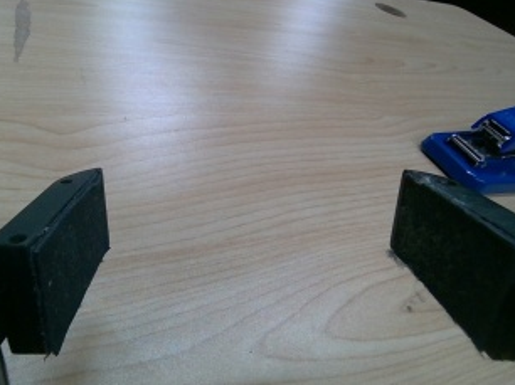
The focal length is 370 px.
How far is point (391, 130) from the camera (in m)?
0.257
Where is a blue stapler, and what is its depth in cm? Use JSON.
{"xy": [507, 157], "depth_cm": 22.9}
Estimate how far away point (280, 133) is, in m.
0.219
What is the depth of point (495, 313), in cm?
6.7
